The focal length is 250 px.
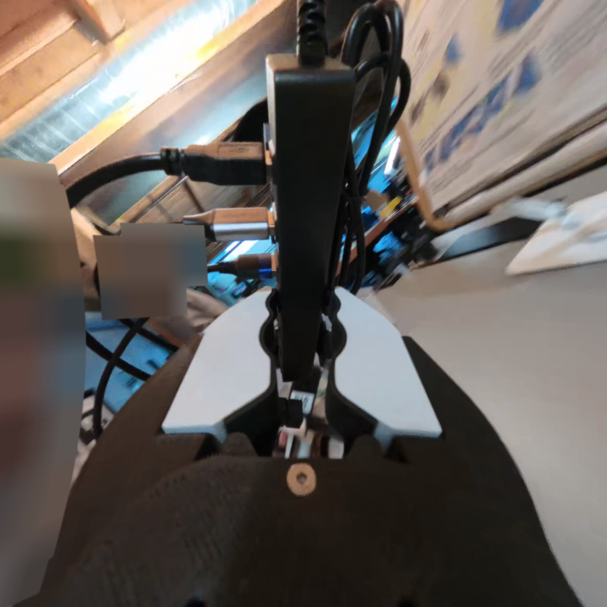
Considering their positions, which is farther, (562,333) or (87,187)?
(562,333)

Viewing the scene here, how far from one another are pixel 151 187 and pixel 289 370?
103.87 inches

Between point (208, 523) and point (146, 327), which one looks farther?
point (146, 327)

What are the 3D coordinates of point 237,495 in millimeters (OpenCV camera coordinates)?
(-12, 36, 48)

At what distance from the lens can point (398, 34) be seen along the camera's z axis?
0.082 meters

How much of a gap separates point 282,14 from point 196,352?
3.614 metres

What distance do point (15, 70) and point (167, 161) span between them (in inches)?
123.31

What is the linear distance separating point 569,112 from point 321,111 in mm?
324

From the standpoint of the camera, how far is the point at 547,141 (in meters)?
0.259

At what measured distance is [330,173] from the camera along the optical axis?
0.076m

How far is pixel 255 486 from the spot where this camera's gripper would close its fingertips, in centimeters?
10.6

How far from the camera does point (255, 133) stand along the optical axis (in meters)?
1.781

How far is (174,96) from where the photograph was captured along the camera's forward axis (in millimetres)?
2256

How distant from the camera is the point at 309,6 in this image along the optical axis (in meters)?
0.067

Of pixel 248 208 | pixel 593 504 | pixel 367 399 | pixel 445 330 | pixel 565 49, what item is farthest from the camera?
pixel 445 330

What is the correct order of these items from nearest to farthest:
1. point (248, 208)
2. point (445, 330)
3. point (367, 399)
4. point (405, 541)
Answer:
point (405, 541) → point (367, 399) → point (248, 208) → point (445, 330)

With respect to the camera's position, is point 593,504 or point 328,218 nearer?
point 328,218

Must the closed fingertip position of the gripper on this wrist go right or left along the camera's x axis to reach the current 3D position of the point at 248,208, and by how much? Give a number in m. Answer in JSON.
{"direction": "left", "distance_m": 0.022}

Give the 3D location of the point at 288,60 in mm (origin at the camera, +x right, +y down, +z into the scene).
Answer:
(-4, -65, 68)

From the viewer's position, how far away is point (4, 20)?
5.428 feet

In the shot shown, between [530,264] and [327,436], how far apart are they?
15.69 inches

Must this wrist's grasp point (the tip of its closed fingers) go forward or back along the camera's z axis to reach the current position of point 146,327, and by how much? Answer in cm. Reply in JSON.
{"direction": "forward", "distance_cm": 165.6}

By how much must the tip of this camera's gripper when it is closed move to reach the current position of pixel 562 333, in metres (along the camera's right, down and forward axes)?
(0.275, 0.039, 0.124)

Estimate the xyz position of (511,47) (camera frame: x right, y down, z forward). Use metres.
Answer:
(0.214, -0.263, 0.261)

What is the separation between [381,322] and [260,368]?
2.02 inches

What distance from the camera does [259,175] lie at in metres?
0.087

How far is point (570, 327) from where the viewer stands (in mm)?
269
